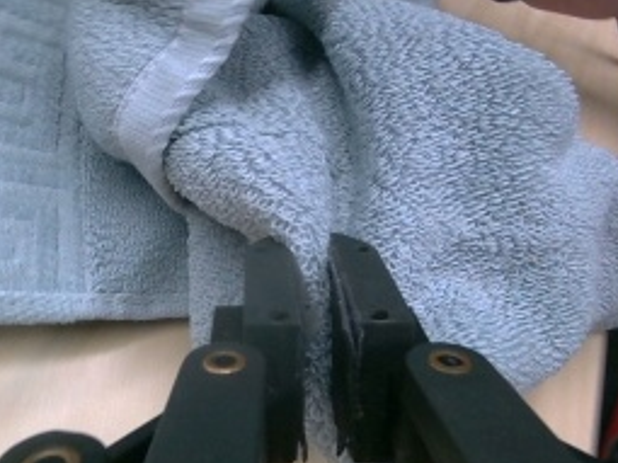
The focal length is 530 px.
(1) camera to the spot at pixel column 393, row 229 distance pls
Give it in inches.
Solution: It's 4.8 in away.
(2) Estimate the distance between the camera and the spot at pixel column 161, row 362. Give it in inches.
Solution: 6.0 in or so.
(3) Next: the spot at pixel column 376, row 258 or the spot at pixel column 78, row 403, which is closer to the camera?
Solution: The spot at pixel column 376, row 258 is closer to the camera.
